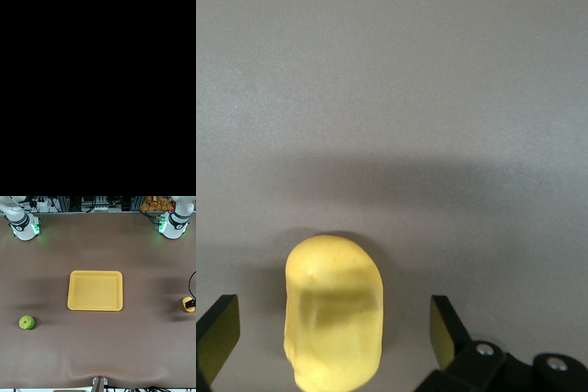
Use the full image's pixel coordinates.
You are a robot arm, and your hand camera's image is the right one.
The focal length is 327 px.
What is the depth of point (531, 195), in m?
0.19
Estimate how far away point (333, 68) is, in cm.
18.1
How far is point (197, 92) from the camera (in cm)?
18.0
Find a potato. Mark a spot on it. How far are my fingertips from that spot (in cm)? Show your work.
Where the fingertips would meet: pixel (335, 316), depth ≈ 16.4 cm
Potato: pixel (333, 313), depth ≈ 15.1 cm
Forward = object depth - fingertip depth = 15.1 - 16.4 = -1.3 cm
Right of the fingertips ≈ 0.0 cm
Down from the fingertips ≈ -0.7 cm
Total distance = √(forward² + right² + down²) = √((-1.3)² + 0.0² + (-0.7)²) = 1.5 cm
